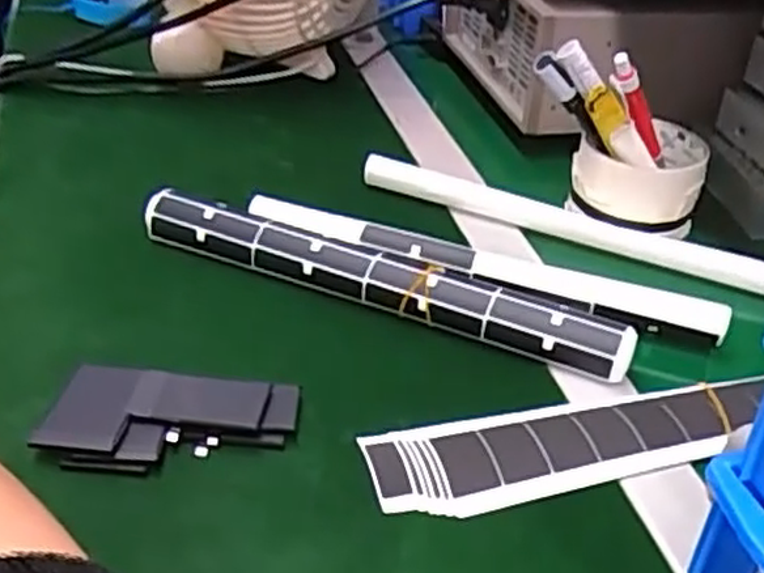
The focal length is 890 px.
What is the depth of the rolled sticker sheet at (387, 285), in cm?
50.4
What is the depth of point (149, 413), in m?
0.402
